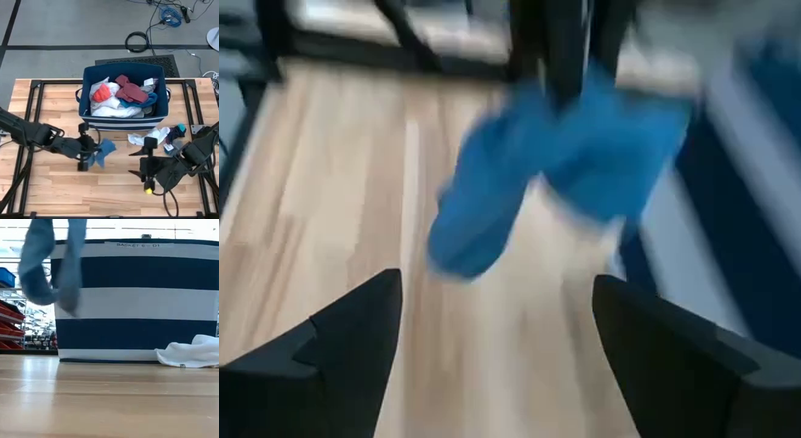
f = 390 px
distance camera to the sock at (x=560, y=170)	19.3 cm
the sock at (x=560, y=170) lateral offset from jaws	Right by 3.7 cm
